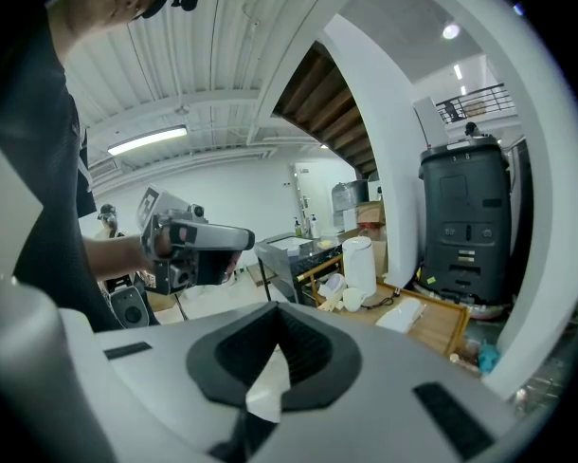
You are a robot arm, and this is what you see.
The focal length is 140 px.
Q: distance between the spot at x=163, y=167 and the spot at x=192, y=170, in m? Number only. 0.68
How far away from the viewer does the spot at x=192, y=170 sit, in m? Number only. 2.72
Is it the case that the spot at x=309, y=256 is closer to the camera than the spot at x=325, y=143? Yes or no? Yes.
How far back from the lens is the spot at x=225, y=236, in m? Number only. 0.15
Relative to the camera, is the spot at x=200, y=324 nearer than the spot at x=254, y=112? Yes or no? Yes.
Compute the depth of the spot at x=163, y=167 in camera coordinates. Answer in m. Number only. 2.13
